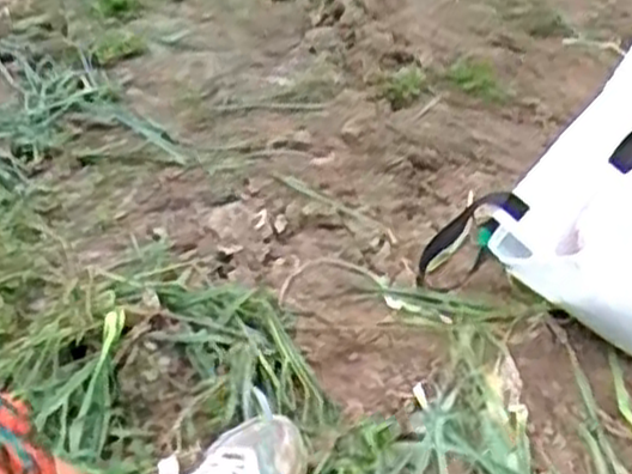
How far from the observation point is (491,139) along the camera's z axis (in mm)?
1357

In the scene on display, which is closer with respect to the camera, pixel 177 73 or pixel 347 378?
pixel 347 378

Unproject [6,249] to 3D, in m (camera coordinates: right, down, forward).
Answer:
(-0.362, 0.015, 1.092)

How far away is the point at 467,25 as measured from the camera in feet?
5.317

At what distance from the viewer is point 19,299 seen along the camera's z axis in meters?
1.072

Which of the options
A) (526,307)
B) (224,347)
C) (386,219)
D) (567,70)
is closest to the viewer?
(224,347)

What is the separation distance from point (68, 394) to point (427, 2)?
1049 mm

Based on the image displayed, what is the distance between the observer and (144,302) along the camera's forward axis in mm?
975

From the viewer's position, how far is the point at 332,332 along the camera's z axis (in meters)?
1.021

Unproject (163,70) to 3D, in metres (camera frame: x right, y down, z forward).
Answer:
(-0.242, -0.265, 1.478)

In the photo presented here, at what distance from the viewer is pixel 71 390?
0.914m

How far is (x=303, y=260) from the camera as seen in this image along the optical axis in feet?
3.730

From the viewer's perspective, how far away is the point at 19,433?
1.820 feet

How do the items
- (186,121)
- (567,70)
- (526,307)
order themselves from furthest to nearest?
(567,70)
(186,121)
(526,307)

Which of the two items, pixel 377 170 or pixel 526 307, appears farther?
pixel 377 170

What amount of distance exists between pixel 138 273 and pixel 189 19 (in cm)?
74.6

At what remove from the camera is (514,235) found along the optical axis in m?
1.046

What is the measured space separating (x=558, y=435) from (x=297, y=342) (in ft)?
0.970

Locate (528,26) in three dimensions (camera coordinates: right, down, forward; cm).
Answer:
(38.0, -37.6, 163.1)

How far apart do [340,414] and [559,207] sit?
34.2cm

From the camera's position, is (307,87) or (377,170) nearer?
(377,170)

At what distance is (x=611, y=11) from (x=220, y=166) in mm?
844

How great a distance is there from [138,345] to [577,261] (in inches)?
18.05
